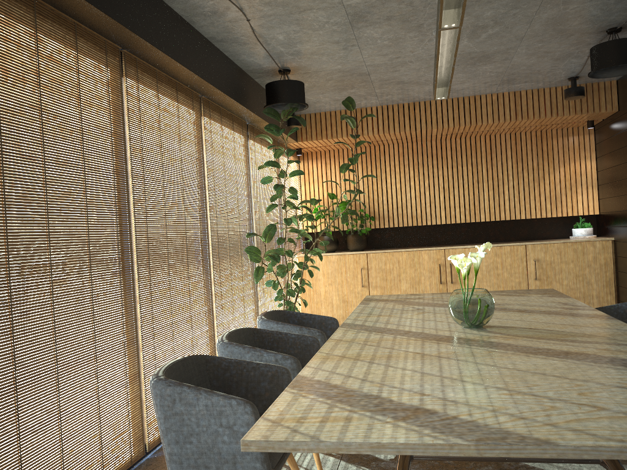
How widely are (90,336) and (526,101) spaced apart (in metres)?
6.86

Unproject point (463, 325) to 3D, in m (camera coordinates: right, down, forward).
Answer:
(0.96, 0.58, 3.49)

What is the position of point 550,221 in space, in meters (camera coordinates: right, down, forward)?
(3.95, -0.23, 9.06)

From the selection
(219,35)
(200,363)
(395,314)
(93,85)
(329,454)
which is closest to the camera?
(200,363)

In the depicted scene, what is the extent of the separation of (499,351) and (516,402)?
2.78 feet

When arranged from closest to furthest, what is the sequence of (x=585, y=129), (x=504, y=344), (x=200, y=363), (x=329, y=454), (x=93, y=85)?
(x=504, y=344) < (x=200, y=363) < (x=93, y=85) < (x=329, y=454) < (x=585, y=129)

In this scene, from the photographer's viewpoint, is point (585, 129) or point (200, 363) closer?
point (200, 363)

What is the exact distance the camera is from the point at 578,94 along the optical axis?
7.21 metres

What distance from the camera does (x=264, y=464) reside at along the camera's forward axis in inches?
101

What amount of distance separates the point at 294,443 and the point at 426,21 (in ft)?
14.2

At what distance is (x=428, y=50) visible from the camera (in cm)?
583

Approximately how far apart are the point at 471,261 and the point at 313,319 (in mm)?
1830

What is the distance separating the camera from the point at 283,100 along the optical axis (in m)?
6.02

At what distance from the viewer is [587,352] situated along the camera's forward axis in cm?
269

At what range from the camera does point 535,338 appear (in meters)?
3.07

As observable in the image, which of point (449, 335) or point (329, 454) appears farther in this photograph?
point (329, 454)

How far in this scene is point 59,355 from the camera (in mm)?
3173

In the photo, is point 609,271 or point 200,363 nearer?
point 200,363

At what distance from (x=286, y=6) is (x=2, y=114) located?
8.21 ft

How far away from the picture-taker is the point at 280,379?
10.4 feet

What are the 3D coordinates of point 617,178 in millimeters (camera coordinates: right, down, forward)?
(4379, -816, 7821)

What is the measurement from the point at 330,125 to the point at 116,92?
4.86 metres

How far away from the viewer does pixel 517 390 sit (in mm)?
2148
